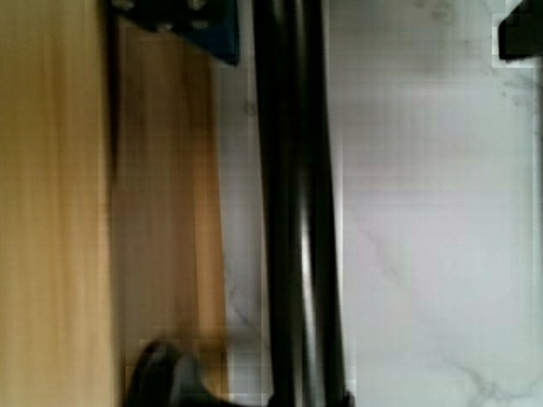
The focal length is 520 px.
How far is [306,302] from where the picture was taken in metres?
0.150

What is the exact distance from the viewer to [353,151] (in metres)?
0.239

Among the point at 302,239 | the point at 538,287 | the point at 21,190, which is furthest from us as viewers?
the point at 538,287

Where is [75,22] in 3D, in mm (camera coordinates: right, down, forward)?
(-45, -42, 120)

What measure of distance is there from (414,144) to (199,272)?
11.1 cm

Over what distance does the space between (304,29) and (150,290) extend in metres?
0.090

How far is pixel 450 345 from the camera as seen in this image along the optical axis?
0.761 ft

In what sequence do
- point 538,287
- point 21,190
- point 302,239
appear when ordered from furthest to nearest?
point 538,287
point 302,239
point 21,190

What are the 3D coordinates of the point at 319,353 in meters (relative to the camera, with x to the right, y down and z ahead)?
(0.014, 0.043, 0.149)

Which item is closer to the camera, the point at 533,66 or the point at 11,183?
the point at 11,183

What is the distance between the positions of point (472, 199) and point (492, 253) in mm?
25

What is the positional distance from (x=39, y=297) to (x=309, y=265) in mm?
71

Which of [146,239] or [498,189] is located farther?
[498,189]

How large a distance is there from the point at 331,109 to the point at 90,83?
141mm

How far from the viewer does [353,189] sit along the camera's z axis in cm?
23.9

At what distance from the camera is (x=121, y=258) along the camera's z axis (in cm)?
12.5

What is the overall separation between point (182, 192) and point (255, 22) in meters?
0.069

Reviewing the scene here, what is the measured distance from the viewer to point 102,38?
0.397ft

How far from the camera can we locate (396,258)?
236mm

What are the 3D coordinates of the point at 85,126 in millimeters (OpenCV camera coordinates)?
(-42, -17, 118)

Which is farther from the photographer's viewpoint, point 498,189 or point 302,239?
point 498,189

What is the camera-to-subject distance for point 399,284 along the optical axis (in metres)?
0.235

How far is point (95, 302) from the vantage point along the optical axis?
0.373ft
